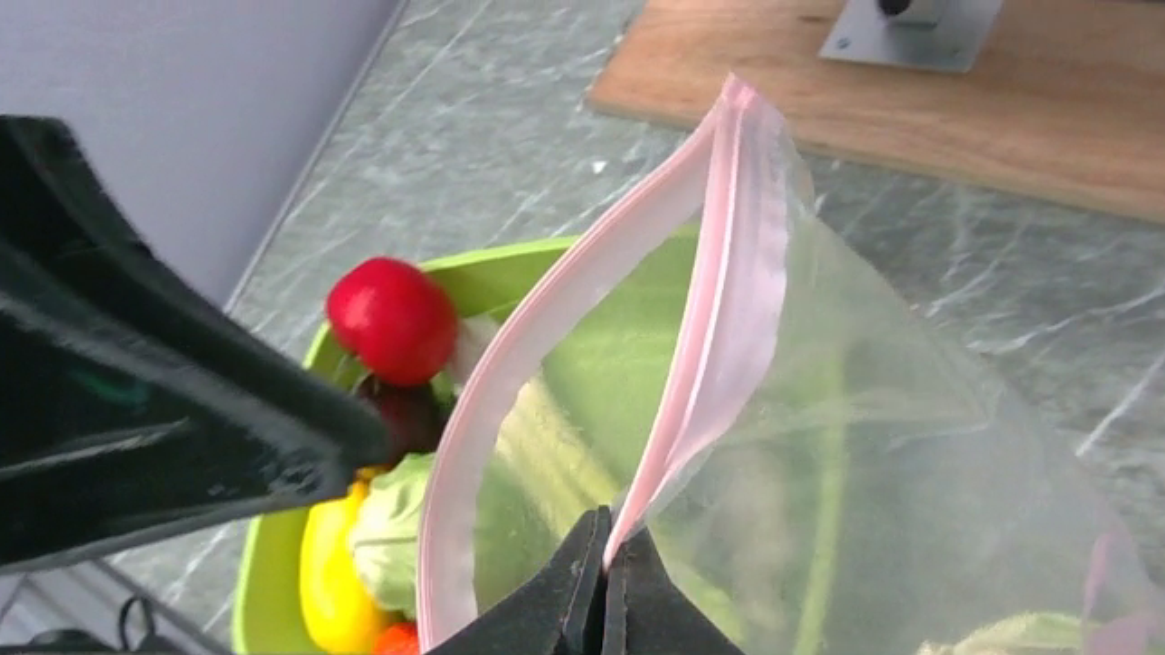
In this image, the depth of the red tomato seen at <389, 312> is roughly 0.453 m.
The true width of the red tomato seen at <389, 312> is 0.076 m.
